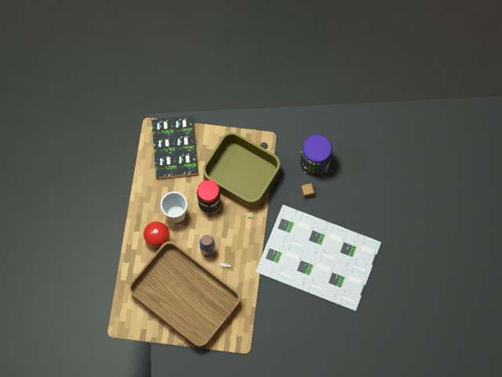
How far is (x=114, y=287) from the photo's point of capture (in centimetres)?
353.9

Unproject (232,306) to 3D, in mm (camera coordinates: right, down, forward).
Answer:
(-51, 326, 2798)

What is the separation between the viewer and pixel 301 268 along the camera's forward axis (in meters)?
2.836

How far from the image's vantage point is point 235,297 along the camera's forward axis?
2807 millimetres

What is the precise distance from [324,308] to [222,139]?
1.816ft

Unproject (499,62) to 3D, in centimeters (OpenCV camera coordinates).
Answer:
(93.3, -47.3, 381.1)

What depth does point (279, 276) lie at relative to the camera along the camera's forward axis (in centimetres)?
282.9

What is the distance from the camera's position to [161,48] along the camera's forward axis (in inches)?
150.56

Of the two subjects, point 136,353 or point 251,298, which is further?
point 136,353

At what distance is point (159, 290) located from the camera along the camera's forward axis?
2.812 meters

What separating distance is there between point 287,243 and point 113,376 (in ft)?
3.112

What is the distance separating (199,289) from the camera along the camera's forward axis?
2.813 m

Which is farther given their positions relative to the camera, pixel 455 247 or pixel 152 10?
pixel 152 10

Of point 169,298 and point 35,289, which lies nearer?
point 169,298

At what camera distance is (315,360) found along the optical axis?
275.9 cm

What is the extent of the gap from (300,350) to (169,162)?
2.134 feet

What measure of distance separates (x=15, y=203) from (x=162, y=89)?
68.0 centimetres

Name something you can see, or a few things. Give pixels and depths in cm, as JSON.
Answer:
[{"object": "jar", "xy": [315, 155], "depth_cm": 281.1}, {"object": "bottle", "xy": [207, 246], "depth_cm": 275.9}]
